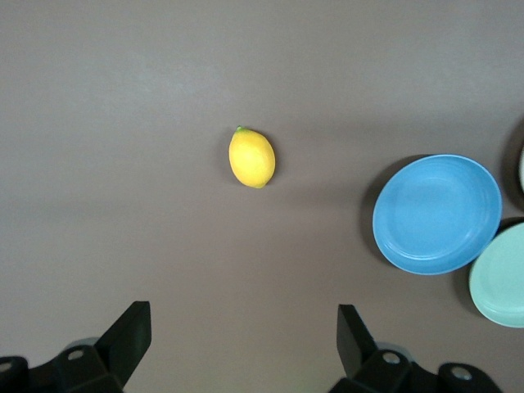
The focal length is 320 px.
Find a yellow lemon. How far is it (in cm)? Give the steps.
Location: (251, 155)
Endpoints: (244, 184), (259, 133)
Span in pixels = √((259 - 244)² + (184 - 133)²) = 53 px
Real span ≈ 7.3 cm
Depth = focal length × real span / span in pixels = 320 × 7.3 / 53 = 44.1 cm
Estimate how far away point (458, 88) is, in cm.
46.2
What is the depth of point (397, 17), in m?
0.438
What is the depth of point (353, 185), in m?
0.505
